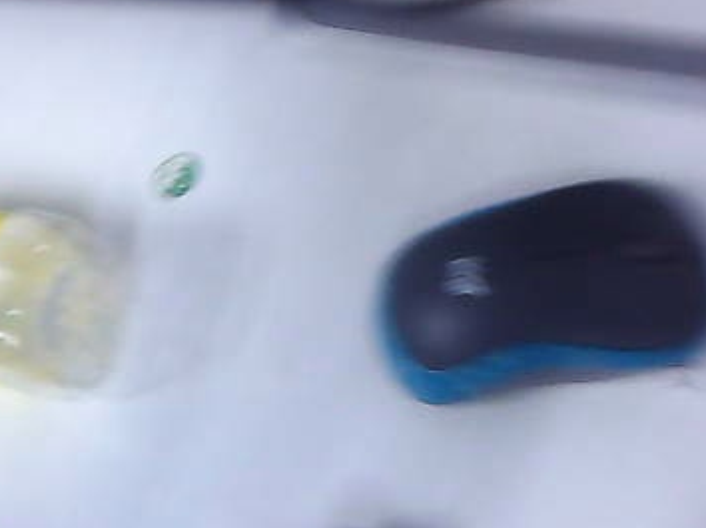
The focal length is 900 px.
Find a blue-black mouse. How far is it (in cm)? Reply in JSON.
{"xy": [585, 277], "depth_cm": 24.6}
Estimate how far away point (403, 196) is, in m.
0.314
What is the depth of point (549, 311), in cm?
24.6
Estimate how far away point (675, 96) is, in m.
0.289
